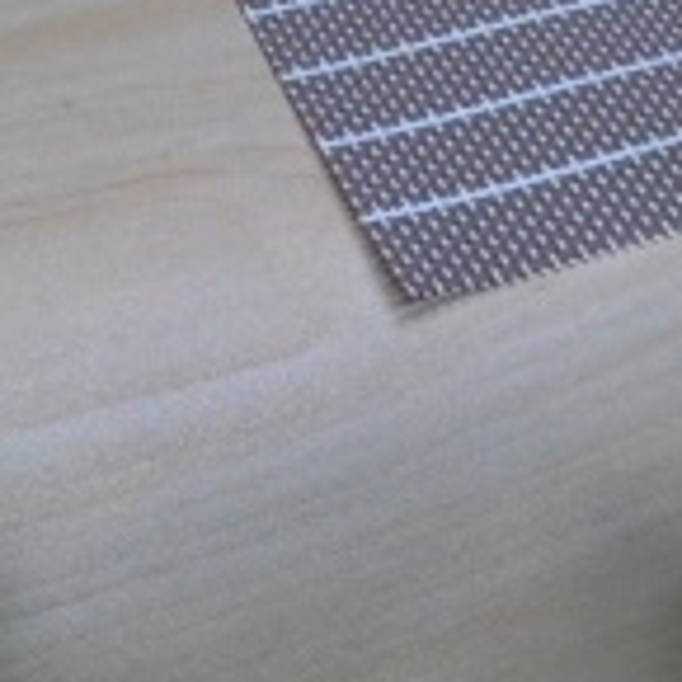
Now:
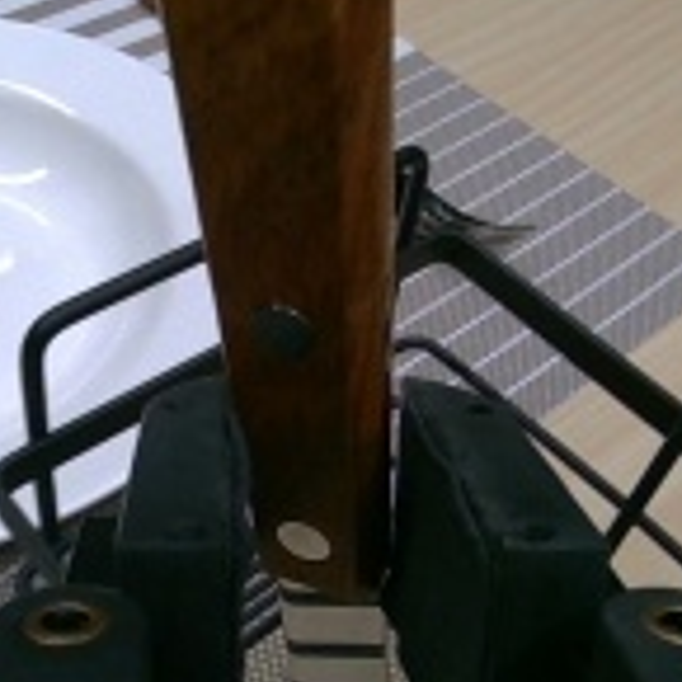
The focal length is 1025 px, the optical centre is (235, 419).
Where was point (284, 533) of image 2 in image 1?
moved
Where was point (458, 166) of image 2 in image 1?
out of view
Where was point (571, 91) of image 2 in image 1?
out of view
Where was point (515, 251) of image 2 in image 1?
out of view
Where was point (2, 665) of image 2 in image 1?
on the gripper
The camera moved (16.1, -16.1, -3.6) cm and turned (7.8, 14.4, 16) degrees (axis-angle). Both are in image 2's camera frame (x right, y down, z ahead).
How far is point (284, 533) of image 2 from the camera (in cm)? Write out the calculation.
In image 1: it moved, so can't triangulate
Estimated depth: about 10.0 cm
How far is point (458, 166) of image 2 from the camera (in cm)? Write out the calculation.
In image 1: out of view, so can't triangulate
Estimated depth: about 36.3 cm
